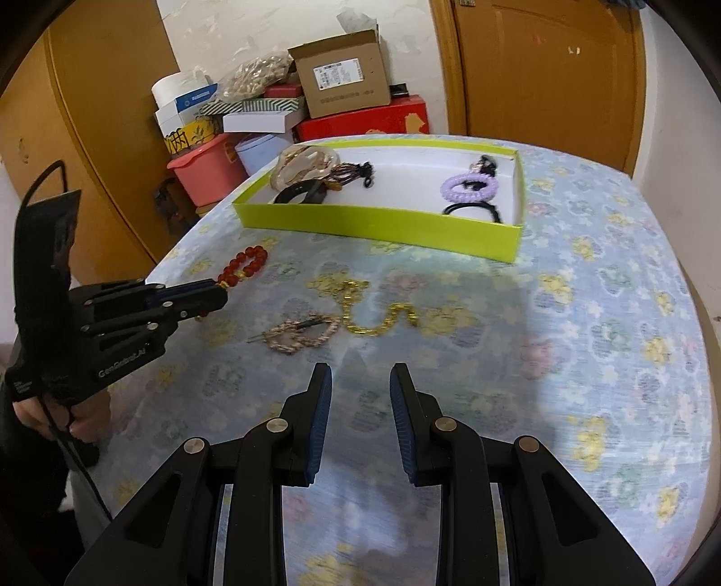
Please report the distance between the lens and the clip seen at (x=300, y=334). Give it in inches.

It's 7.0 in away.

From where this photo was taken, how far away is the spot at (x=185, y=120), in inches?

Close to 24.0 in.

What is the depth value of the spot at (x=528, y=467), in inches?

2.1 in from the camera.

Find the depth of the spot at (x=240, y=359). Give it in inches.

It's 6.9 in away.

